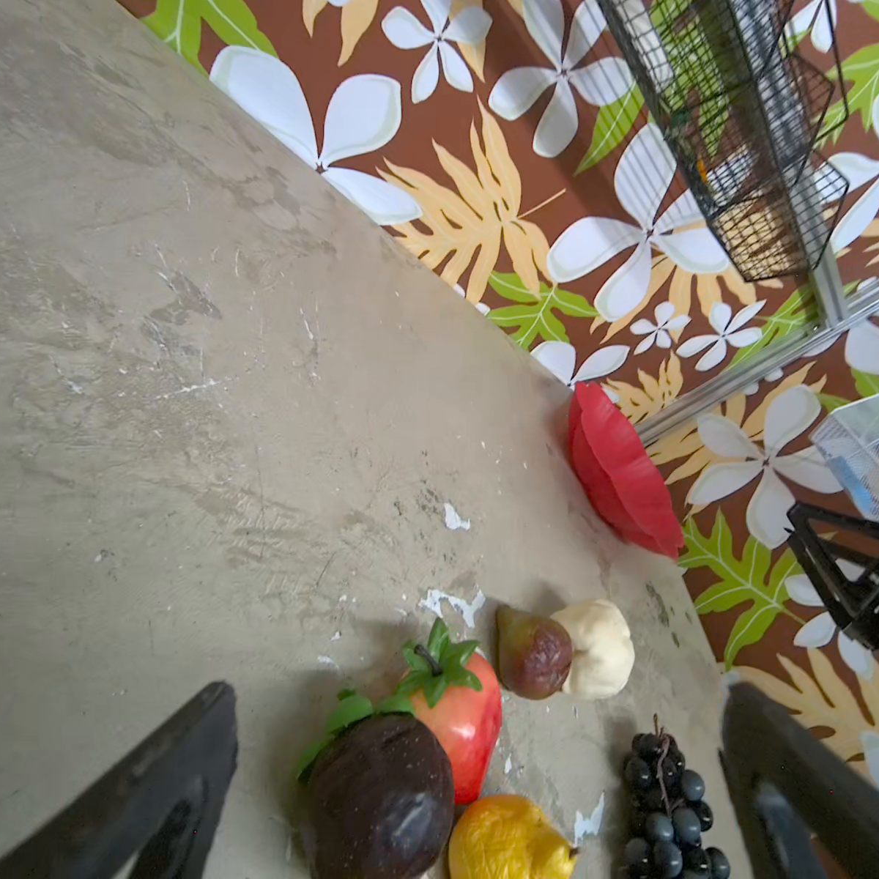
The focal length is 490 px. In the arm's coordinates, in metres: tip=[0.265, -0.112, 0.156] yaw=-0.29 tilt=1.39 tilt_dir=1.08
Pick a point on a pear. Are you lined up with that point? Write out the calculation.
Pear: pixel (534, 639)
Going straight down, the gripper lands at: (136, 852)
Error right in the image: about 0.177 m
Error up in the image: about 0.118 m
Image right, in the arm's axes = (cos(yaw), sin(yaw)) = (cos(-0.29), sin(-0.29)) = (0.958, -0.286)
Image up, in the arm's axes = (-sin(yaw), cos(yaw)) = (0.286, 0.958)
Move = error right * image right + error up * image up = 0.177 * (0.958, -0.286) + 0.118 * (0.286, 0.958) = (0.203, 0.062) m
Target = tip + move = (0.265, -0.112) + (0.203, 0.062) = (0.468, -0.050) m
Distance to move = sqrt(0.203^2 + 0.062^2) = 0.212 m
Lined up (within 0.02 m)? 0.212 >= 0.02, so no
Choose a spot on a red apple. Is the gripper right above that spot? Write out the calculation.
Red apple: pixel (450, 688)
Going straight down, the gripper lands at: (136, 852)
Error right in the image: about 0.097 m
Error up in the image: about 0.064 m
Image right, in the arm's axes = (cos(yaw), sin(yaw)) = (cos(-0.29), sin(-0.29)) = (0.958, -0.286)
Image up, in the arm's axes = (-sin(yaw), cos(yaw)) = (0.286, 0.958)
Move = error right * image right + error up * image up = 0.097 * (0.958, -0.286) + 0.064 * (0.286, 0.958) = (0.111, 0.034) m
Target = tip + move = (0.265, -0.112) + (0.111, 0.034) = (0.376, -0.078) m
Distance to move = sqrt(0.111^2 + 0.034^2) = 0.116 m
Lined up (within 0.02 m)? 0.116 >= 0.02, so no
